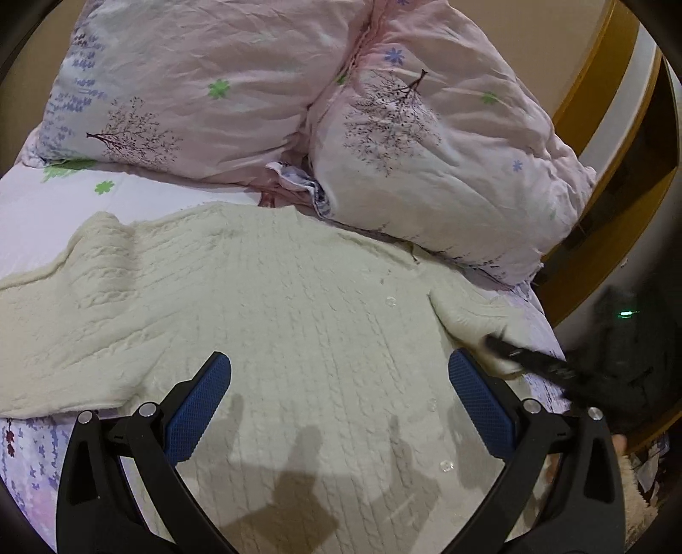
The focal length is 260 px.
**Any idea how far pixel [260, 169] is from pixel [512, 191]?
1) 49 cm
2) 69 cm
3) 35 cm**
3) 35 cm

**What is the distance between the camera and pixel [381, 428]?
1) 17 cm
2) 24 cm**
1) 17 cm

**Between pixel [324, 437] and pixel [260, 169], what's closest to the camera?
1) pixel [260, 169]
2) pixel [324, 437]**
2) pixel [324, 437]

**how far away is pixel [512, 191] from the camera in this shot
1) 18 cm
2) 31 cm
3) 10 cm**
2) 31 cm

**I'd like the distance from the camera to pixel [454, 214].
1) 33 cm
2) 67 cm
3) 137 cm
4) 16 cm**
1) 33 cm

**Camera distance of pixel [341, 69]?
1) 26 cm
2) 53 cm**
1) 26 cm

